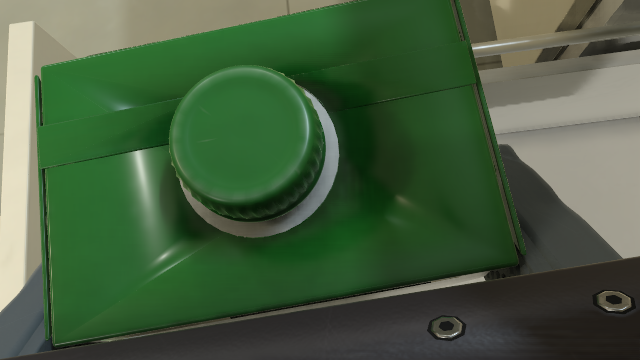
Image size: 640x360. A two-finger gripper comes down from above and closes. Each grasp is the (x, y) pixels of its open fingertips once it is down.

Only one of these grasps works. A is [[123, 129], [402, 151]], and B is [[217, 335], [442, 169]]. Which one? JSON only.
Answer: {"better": "A", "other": "misses"}

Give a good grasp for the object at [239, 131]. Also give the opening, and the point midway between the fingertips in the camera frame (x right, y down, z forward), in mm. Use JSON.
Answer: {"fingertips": [[149, 233], [361, 75]], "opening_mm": 49, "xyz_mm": [-12, -5, 100]}

